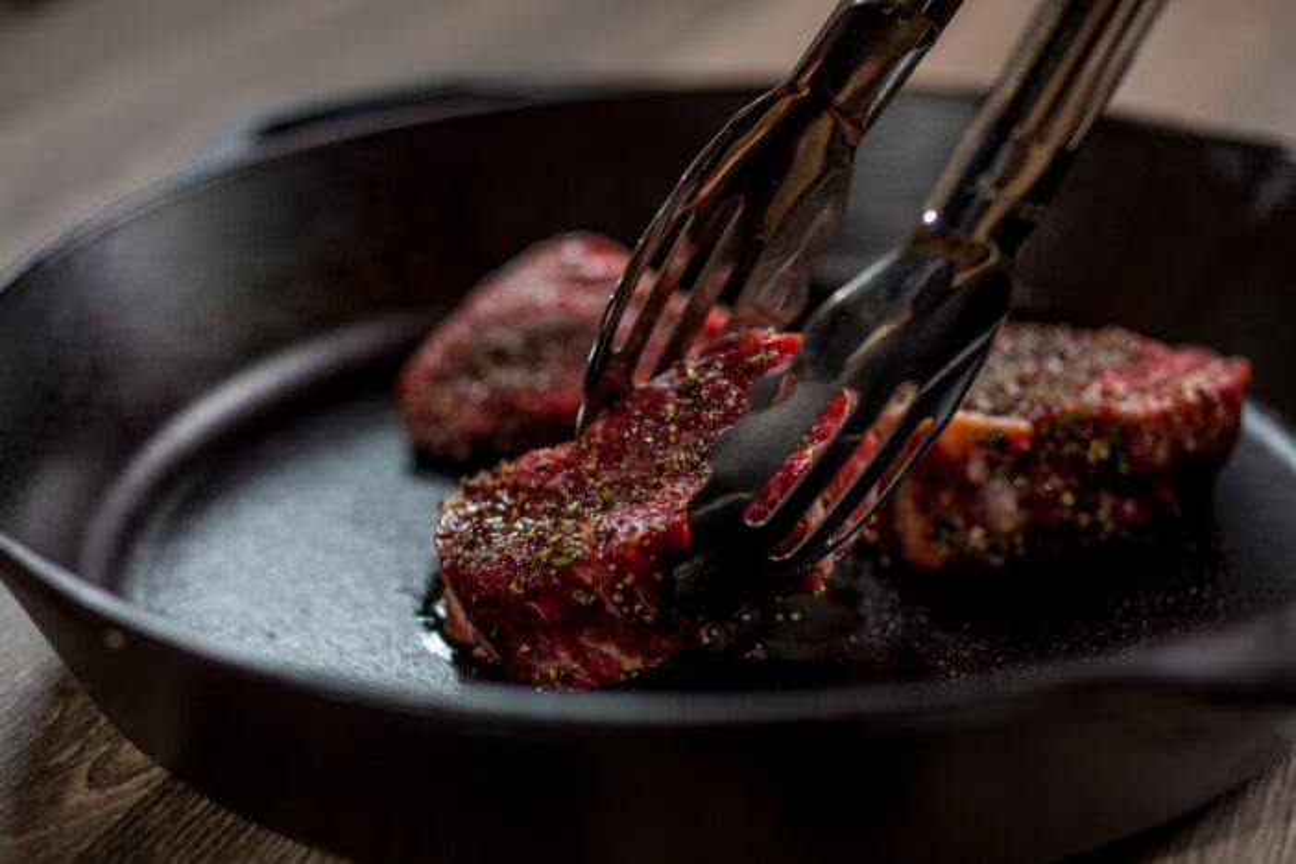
The raw steak at pixel (1066, 449) lies at a distance from pixel (1092, 599) of about 0.032 m.
Seen from the camera, the raw steak at pixel (1066, 449) lies at a depth of 0.408 m.
The depth of the seasoned steak at pixel (595, 527) is 0.366 m.
In this image, the depth of pixel (1040, 384) is roughly 0.422 m.
Relative to the camera, pixel (290, 425) sits at a depth of 0.476 m.
Measured from the camera, pixel (1092, 599) is 0.402 m away.
